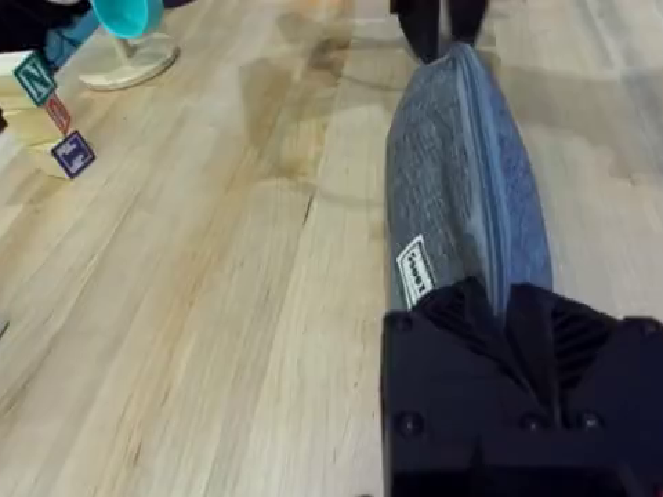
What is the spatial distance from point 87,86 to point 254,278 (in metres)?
0.33

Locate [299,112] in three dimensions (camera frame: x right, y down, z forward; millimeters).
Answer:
(-26, -114, 426)

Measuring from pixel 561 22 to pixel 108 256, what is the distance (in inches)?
16.91

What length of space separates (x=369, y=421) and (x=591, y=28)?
0.40m

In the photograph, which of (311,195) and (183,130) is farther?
(183,130)

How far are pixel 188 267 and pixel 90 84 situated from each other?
0.938ft

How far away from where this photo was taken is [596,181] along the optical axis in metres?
0.31

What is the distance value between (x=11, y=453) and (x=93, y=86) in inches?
14.33

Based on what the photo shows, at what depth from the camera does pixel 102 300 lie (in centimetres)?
32.6

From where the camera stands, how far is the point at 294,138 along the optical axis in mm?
403

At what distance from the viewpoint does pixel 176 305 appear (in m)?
0.31

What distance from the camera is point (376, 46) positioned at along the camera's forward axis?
1.570ft

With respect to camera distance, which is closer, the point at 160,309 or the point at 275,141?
the point at 160,309

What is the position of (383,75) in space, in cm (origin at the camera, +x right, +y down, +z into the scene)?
(4.6, -15.3, 44.2)

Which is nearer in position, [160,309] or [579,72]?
[160,309]

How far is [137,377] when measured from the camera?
28.3cm

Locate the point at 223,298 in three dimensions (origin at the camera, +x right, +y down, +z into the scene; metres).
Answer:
(-0.064, 0.030, 0.308)

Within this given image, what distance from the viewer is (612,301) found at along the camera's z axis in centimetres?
25.4

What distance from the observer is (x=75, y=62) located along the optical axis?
553 millimetres

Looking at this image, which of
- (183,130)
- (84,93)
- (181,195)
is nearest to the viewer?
(181,195)

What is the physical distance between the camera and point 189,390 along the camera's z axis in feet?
0.89

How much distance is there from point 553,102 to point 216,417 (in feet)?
1.06

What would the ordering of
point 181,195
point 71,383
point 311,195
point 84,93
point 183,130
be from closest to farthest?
1. point 71,383
2. point 311,195
3. point 181,195
4. point 183,130
5. point 84,93
